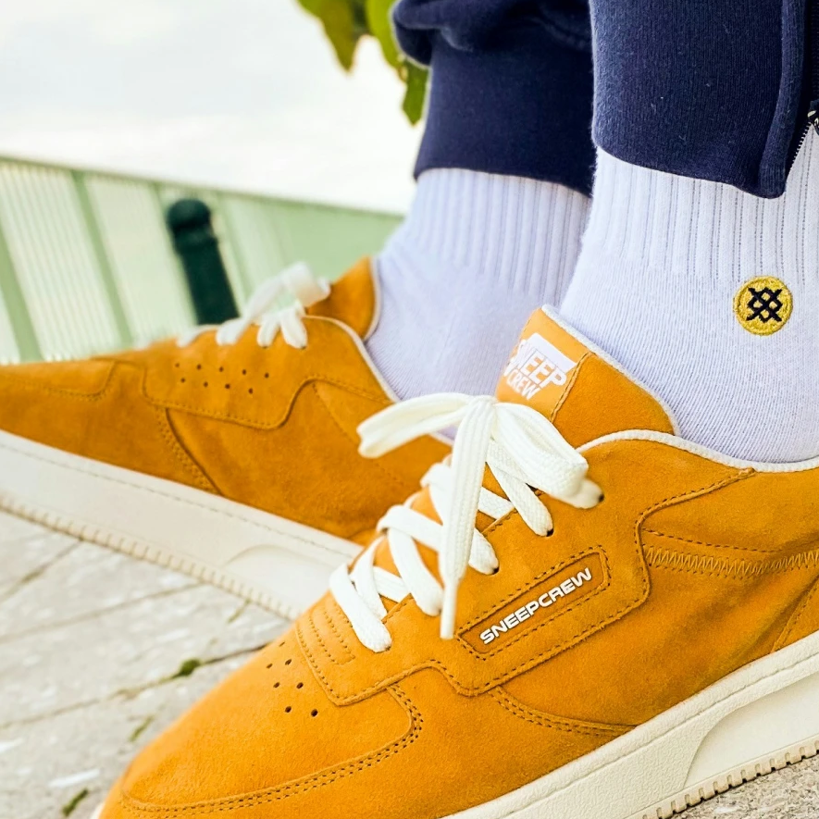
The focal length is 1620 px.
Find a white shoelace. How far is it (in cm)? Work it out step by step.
Position in the image: (456, 502)
Endpoints: (350, 625), (536, 414)
Apparent span = sqrt((536 - 350)**2 + (625 - 414)**2) = 281 px
True span ~ 8.9 cm
Distance = focal length * true span / apparent span = 1620 * 8.9 / 281 = 51.3 cm
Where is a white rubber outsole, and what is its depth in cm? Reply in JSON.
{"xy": [604, 778], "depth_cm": 50.0}
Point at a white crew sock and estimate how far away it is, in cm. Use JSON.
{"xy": [696, 284], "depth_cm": 54.4}
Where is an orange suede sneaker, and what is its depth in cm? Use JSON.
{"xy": [557, 658], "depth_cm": 50.1}
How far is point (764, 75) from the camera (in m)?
0.52
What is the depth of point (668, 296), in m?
0.55
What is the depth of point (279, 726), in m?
0.50
